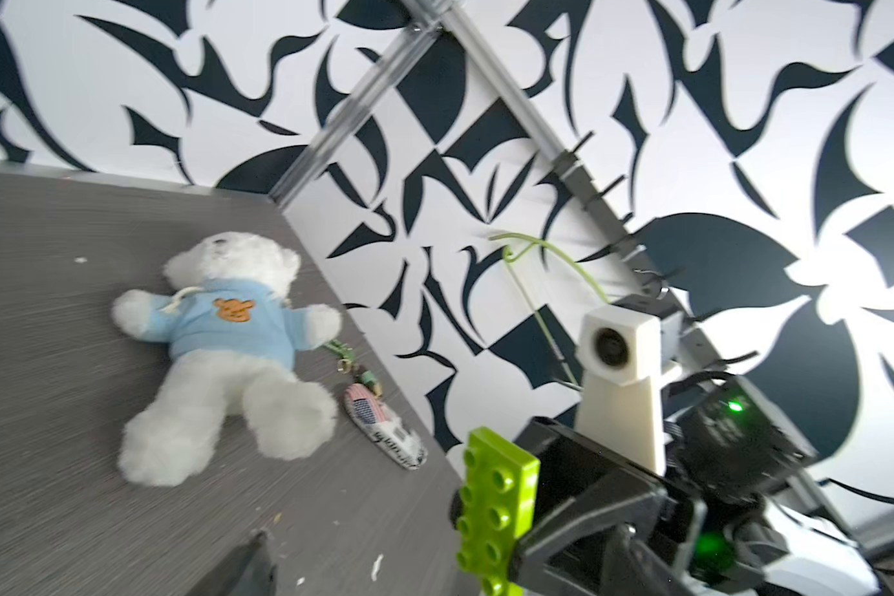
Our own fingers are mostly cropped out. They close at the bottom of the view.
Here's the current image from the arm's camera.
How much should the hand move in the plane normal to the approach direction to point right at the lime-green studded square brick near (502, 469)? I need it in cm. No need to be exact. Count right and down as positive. 3, 3
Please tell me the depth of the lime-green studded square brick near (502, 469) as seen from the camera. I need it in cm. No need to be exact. 16
